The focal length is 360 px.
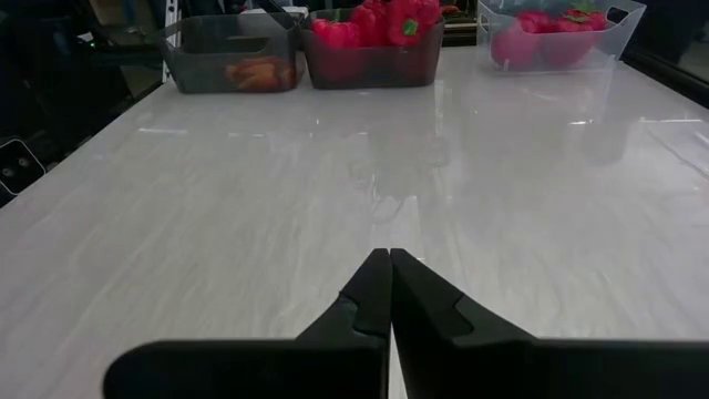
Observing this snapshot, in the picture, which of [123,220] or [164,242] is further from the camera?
[123,220]

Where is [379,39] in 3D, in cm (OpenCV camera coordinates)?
(3.3, -22.1, 49.0)

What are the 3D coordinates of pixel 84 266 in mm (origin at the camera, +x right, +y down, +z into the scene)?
(-198, 48, 260)

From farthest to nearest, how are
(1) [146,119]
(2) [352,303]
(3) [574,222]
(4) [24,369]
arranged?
(1) [146,119] > (3) [574,222] > (4) [24,369] > (2) [352,303]

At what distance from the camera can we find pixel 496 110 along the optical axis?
0.44 m

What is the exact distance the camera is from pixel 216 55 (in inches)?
19.09

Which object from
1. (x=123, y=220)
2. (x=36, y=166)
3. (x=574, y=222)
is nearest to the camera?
(x=574, y=222)

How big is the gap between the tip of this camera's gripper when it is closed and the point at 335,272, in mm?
143

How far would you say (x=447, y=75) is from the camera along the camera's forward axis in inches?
21.35

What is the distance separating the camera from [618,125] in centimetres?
39.2

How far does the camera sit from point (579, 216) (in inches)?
10.97

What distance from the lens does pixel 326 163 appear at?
35.9 centimetres

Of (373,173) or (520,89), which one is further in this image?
(520,89)

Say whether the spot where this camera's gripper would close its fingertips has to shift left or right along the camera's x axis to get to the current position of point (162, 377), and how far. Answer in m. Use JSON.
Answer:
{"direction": "left", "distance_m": 0.030}

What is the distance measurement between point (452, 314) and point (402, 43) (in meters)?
0.46

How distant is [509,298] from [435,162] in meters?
0.16

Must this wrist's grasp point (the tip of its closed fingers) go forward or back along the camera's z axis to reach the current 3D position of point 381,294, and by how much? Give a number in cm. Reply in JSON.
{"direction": "back", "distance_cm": 3.4}

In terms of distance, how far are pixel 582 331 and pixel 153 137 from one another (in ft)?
1.48

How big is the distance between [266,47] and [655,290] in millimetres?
477

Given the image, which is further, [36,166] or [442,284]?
[36,166]

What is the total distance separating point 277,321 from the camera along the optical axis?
0.22 meters

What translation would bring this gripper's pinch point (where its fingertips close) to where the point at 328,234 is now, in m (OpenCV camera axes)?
(-0.031, 0.007, 0.167)

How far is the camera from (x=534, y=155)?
0.35 meters

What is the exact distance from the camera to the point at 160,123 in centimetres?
45.0

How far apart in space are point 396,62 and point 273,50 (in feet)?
0.55

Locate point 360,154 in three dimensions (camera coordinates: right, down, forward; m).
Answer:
(0.005, -0.048, 0.370)

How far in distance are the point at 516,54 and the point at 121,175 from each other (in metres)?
0.52
